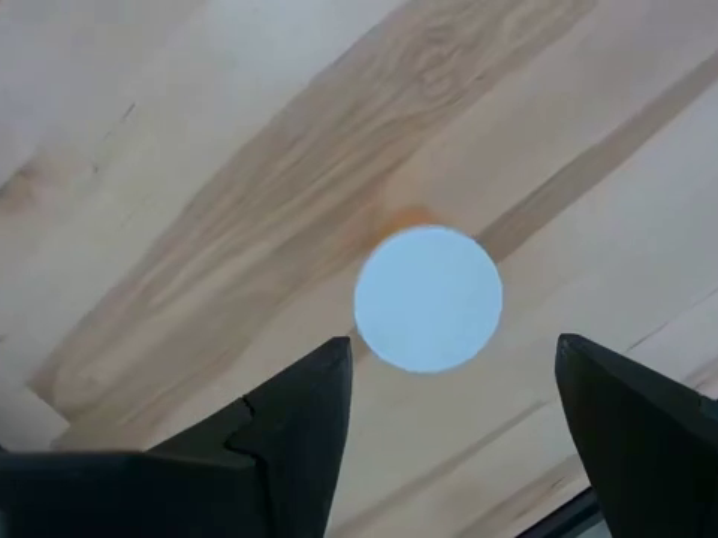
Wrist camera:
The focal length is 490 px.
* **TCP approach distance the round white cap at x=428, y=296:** 1.4 in.
